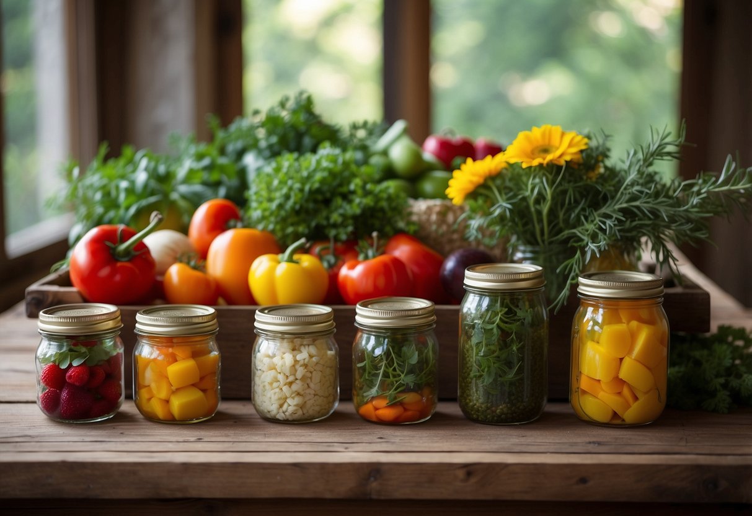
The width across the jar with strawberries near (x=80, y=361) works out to 7.2 cm.
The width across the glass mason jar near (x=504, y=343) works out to 7.2 cm.
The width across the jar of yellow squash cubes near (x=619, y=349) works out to 7.8 cm.
